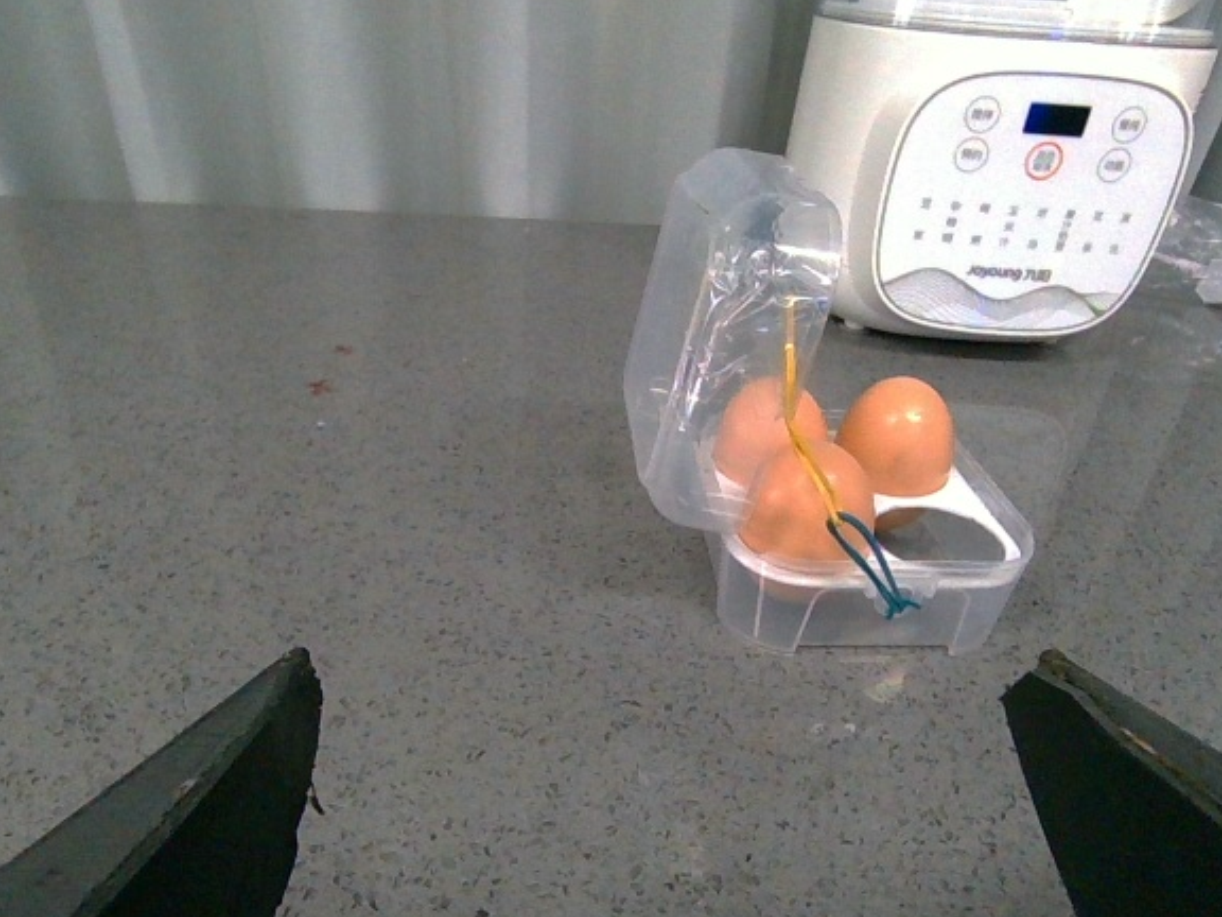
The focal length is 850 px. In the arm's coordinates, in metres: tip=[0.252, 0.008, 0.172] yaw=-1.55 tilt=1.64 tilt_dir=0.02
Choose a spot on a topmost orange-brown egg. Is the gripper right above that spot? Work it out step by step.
Topmost orange-brown egg: pixel (898, 425)
Spot straight below the gripper: below the image
Error right in the image ≈ 0.098 m
Error up in the image ≈ 0.188 m
Image right, in the arm's axes = (cos(yaw), sin(yaw)) = (cos(-1.55), sin(-1.55)) = (0.021, -1.000)
Image up, in the arm's axes = (-sin(yaw), cos(yaw)) = (1.000, 0.021)
Move = error right × image right + error up × image up = 0.098 × (0.021, -1.000) + 0.188 × (1.000, 0.021) = (0.190, -0.094) m
Goal = tip + move = (0.252, 0.008) + (0.190, -0.094) = (0.442, -0.086) m
Length of the move = √(0.190² + (-0.094)²) = 0.212 m
Lined up (within 0.02 m)? 0.212 ≥ 0.02, so no
